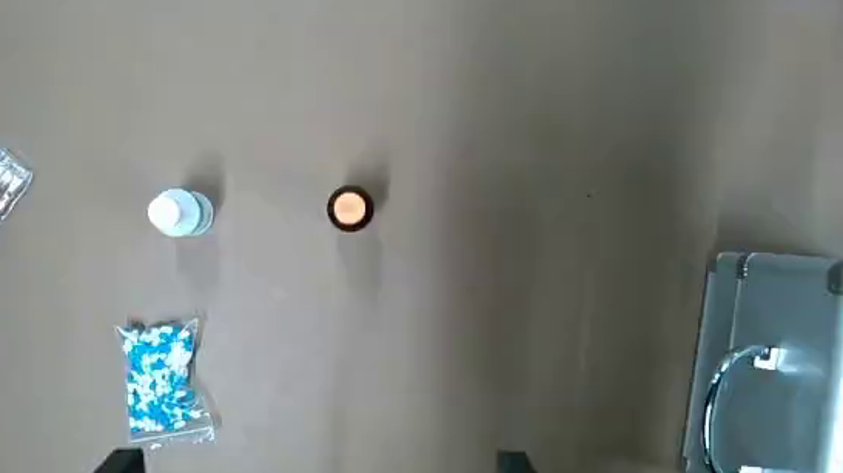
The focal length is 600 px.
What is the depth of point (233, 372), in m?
0.655
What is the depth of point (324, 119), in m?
0.634
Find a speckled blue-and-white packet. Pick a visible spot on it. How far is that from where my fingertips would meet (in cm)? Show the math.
Where the fingertips would meet: at (324, 461), depth ~ 15.6 cm
Speckled blue-and-white packet: at (165, 405), depth ~ 65.0 cm
Ahead = object depth - fingertip depth = 65.0 - 15.6 = 49.4 cm
Right of the fingertips ~ -19.9 cm
Down from the fingertips ~ 10.0 cm
Distance = sqrt(ahead**2 + right**2 + down**2) = sqrt(49.4**2 + (-19.9)**2 + 10.0**2) = 54.2 cm
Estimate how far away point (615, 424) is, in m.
0.657
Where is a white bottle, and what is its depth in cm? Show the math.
Pixel: (179, 213)
Opposite edges: (181, 188), (181, 236)
Size in pixels = 236 - 188 = 48 px
Physical size ~ 4.5 cm
Depth = focal length * physical size / size in pixels = 600 * 4.5 / 48 = 56.2 cm
